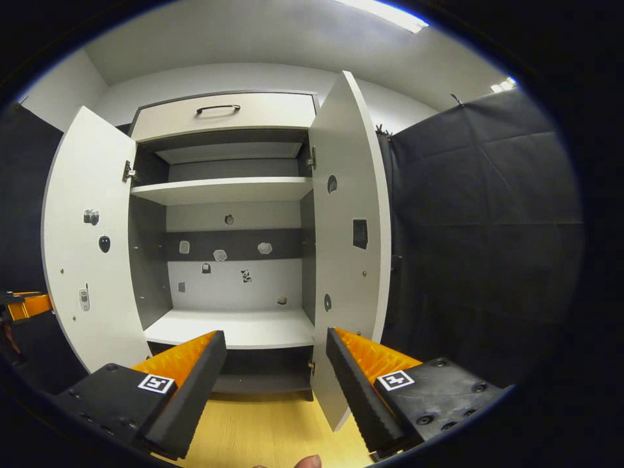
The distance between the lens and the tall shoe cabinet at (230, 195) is 497 millimeters.
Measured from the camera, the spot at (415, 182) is 926 millimeters away.
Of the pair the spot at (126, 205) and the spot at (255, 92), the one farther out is the spot at (255, 92).
